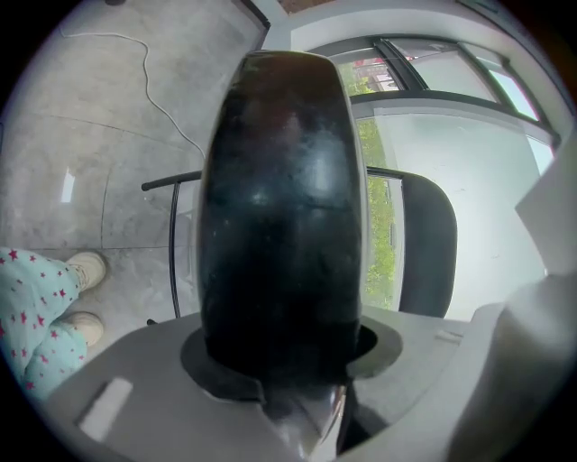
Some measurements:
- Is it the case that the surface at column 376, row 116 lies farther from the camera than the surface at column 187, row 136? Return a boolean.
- True
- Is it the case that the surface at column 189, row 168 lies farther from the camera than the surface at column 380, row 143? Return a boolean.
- False
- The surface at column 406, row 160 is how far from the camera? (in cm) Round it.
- It's about 51 centimetres away.
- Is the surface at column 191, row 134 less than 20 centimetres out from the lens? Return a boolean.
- False
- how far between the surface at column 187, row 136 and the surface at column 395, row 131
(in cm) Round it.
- Around 104 centimetres, point to point.
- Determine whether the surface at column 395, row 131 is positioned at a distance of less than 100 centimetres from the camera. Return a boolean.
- True
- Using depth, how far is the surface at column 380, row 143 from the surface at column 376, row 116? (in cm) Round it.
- Looks like 19 centimetres.
